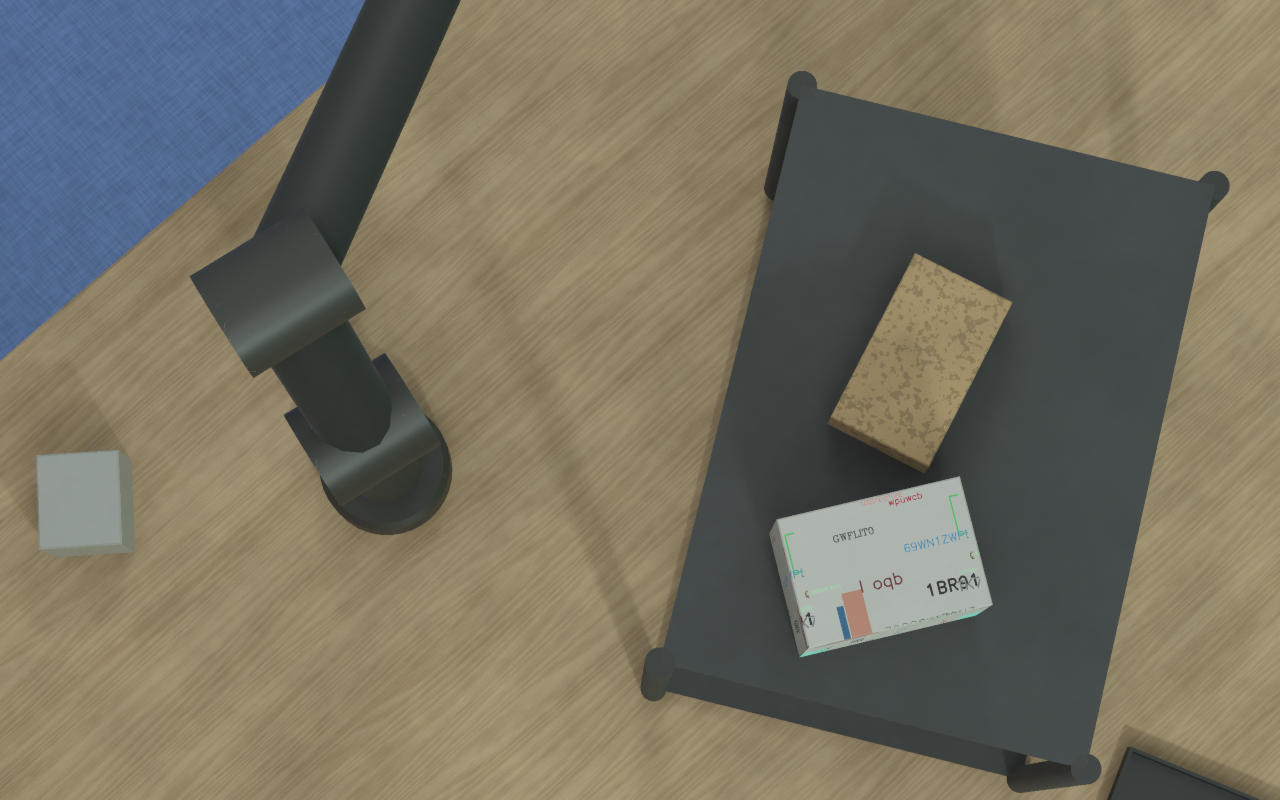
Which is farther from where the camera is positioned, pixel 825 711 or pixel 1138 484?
pixel 825 711

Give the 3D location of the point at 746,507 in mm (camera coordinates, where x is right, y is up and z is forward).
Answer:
(60, -60, 1553)

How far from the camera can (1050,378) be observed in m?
1.566

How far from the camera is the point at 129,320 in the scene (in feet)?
5.984

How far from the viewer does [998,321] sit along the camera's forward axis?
154.4 centimetres

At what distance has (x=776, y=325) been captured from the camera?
156.9cm

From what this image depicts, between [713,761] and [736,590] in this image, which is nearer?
[736,590]

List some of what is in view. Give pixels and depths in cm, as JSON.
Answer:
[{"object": "box", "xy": [880, 566], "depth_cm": 147.5}]

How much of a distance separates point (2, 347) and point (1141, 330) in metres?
1.351

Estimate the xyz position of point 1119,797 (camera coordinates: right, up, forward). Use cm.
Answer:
(30.8, -25.5, 177.7)

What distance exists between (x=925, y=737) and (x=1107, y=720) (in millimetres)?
119

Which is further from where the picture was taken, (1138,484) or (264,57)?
(264,57)

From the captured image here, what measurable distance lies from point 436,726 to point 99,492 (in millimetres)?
262

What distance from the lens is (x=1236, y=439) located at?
71.58 inches

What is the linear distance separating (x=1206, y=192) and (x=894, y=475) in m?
0.244

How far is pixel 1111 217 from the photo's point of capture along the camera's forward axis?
5.187 feet

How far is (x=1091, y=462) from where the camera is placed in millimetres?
1558

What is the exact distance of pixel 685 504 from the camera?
71.18 inches
